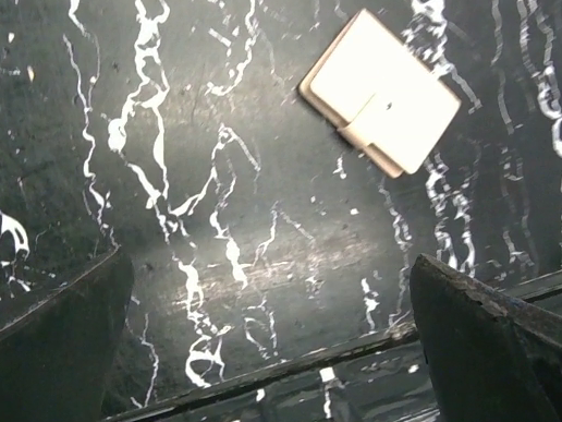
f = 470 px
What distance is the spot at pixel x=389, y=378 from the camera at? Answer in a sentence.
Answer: Measured from the camera, the spot at pixel x=389, y=378 is 37.9 cm away.
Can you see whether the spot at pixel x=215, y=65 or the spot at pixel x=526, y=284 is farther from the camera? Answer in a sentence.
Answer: Looking at the spot at pixel x=215, y=65 and the spot at pixel x=526, y=284, the one further back is the spot at pixel x=526, y=284.
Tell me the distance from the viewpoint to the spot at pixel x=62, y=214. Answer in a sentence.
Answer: The range from the camera to the spot at pixel x=62, y=214 is 30.0 cm.
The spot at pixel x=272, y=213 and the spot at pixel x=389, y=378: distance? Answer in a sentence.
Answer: A straight line from the spot at pixel x=272, y=213 to the spot at pixel x=389, y=378 would be 16.6 cm long.
